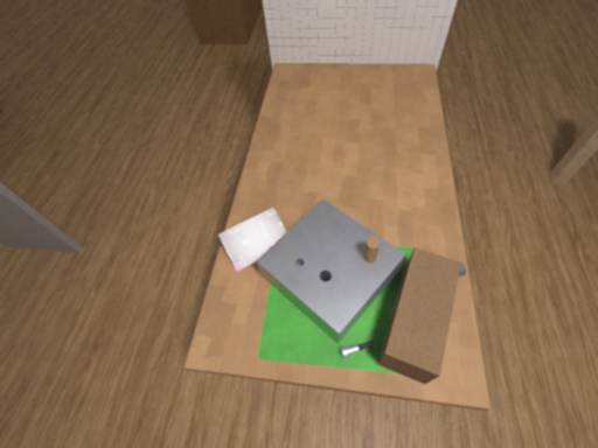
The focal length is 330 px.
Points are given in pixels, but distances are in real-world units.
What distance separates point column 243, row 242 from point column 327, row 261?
20.0 centimeters
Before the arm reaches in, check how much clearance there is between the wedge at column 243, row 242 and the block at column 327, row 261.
0.9 centimeters
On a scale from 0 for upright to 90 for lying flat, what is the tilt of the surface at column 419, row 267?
90 deg
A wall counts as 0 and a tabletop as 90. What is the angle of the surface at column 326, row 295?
90 deg
